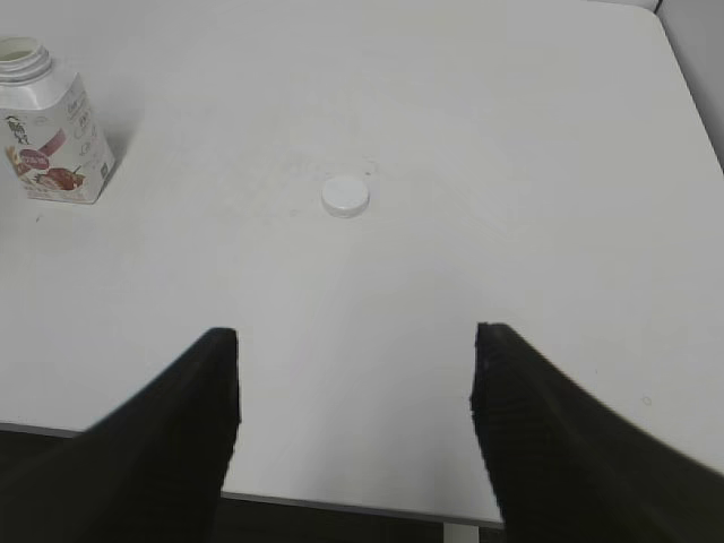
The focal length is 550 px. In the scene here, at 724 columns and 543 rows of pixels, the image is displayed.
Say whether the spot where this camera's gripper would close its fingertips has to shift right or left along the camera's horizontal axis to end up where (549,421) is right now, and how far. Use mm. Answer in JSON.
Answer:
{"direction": "right", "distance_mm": 28}

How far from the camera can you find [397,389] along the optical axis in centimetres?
34.1

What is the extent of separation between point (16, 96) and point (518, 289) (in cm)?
35.1

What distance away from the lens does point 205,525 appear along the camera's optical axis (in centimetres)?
9.8

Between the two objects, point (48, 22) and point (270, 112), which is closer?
point (270, 112)

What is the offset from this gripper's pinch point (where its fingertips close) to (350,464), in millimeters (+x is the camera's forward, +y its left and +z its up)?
(193, 7, -95)

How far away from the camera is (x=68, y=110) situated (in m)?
0.378

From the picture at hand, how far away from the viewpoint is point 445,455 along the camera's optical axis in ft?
1.043

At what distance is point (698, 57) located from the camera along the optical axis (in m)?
0.541

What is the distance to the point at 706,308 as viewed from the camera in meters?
0.380

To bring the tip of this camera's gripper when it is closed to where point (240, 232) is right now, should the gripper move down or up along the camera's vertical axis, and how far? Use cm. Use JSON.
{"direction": "up", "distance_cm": 3.9}

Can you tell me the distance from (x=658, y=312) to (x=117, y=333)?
357mm

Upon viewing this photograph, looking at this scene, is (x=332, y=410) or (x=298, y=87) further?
(x=298, y=87)

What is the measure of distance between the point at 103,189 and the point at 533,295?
32.8 cm

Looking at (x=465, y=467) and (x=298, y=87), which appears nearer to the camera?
(x=465, y=467)

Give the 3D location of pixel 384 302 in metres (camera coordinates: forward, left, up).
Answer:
(0.378, -0.013, -0.035)

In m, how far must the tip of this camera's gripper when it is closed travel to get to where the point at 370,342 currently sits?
0.241

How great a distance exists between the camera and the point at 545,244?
411 mm

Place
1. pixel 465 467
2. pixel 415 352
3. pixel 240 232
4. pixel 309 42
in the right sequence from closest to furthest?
pixel 465 467
pixel 415 352
pixel 240 232
pixel 309 42

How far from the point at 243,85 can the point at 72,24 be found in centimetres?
19.2

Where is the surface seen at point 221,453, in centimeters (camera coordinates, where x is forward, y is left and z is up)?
(10.6, 2.7, -3.8)

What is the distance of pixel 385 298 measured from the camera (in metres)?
0.380

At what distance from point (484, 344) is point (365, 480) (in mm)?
227

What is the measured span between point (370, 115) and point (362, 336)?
21.5 centimetres

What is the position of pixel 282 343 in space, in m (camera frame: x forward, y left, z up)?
(0.358, 0.053, -0.059)

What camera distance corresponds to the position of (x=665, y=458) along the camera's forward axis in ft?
0.237

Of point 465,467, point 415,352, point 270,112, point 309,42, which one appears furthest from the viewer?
point 309,42
